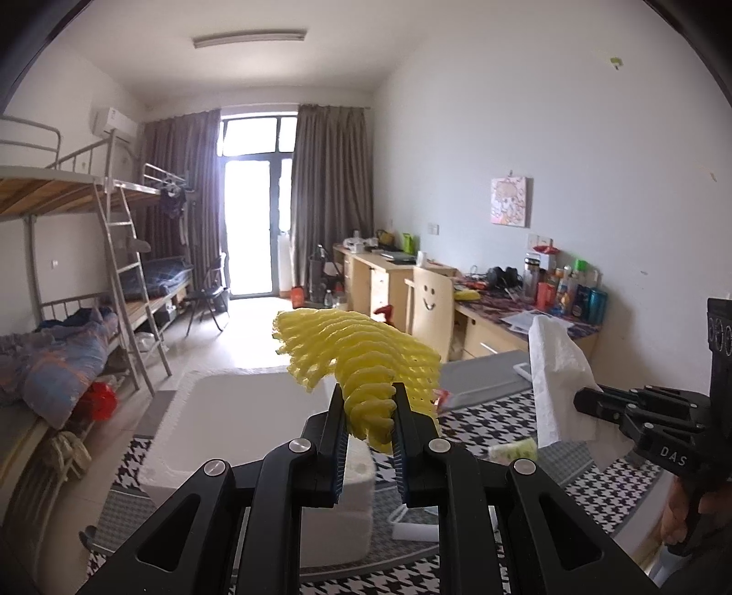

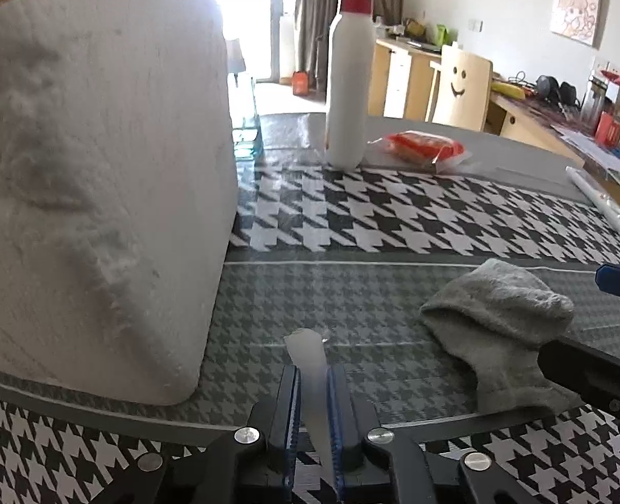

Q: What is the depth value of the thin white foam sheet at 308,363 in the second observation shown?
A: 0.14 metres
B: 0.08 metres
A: A
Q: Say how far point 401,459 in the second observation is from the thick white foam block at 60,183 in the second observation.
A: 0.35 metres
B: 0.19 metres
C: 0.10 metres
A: C
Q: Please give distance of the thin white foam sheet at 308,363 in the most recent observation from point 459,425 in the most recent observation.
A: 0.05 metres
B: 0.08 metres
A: B
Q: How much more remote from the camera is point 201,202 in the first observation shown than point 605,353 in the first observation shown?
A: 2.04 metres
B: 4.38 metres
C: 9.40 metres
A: A
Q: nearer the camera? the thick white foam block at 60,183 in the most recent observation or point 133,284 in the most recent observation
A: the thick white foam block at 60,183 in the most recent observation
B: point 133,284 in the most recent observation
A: A
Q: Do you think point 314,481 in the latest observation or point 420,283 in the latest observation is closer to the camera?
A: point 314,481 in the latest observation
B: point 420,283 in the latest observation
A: A
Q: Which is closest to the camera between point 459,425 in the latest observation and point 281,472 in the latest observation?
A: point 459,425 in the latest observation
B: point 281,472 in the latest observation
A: B
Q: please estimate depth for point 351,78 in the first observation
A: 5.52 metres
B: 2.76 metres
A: B
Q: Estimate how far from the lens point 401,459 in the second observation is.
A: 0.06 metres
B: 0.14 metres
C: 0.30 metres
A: A
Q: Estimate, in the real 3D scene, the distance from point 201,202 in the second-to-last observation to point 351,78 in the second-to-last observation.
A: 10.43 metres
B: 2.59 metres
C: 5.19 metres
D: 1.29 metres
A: B
